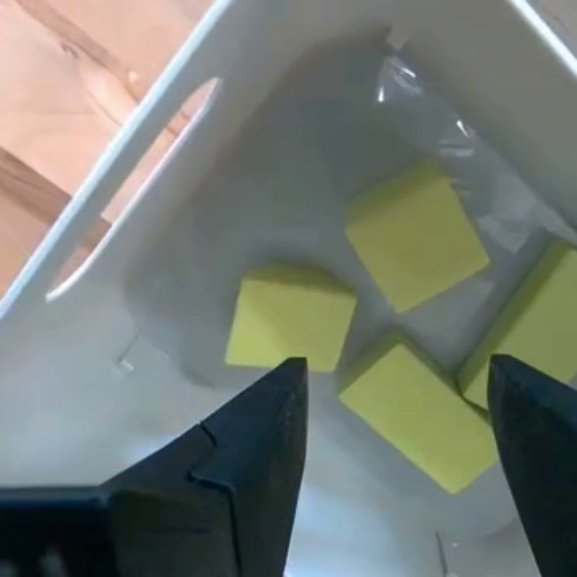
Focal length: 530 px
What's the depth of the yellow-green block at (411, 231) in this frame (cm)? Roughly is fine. 15 centimetres or so.
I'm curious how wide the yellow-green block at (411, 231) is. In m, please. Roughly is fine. I'd put it at 0.03 metres.
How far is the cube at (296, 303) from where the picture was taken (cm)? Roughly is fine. I'd say 16 centimetres.
